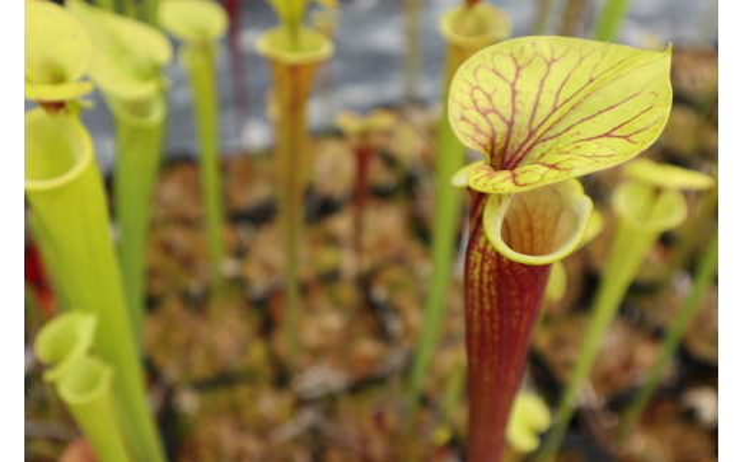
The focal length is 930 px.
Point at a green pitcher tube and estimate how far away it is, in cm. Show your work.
Location: (291, 148)
Edges: (291, 365), (299, 30)
Apparent size = sqrt((299 - 291)**2 + (365 - 30)**2) = 335 px
Physical size ~ 23.7 cm
Depth = focal length * physical size / apparent size = 930 * 23.7 / 335 = 65.8 cm
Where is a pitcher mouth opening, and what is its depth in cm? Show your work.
Location: (55, 149)
Edges: (49, 189), (59, 113)
Apparent size = sqrt((59 - 49)**2 + (189 - 113)**2) = 77 px
Physical size ~ 4.1 cm
Depth = focal length * physical size / apparent size = 930 * 4.1 / 77 = 49.5 cm
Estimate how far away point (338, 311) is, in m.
0.92
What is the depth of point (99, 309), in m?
0.55
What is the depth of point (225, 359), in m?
0.86
